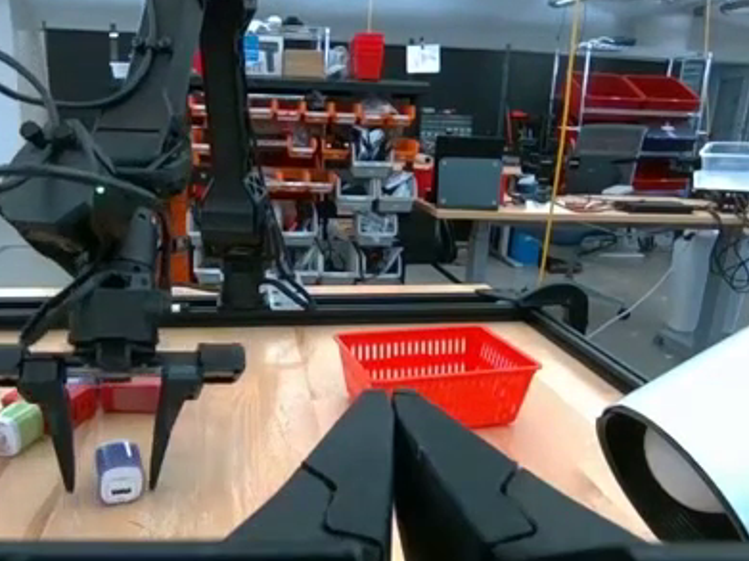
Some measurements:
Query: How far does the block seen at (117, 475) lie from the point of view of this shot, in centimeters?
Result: 41.4
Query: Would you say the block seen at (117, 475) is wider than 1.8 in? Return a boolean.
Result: false
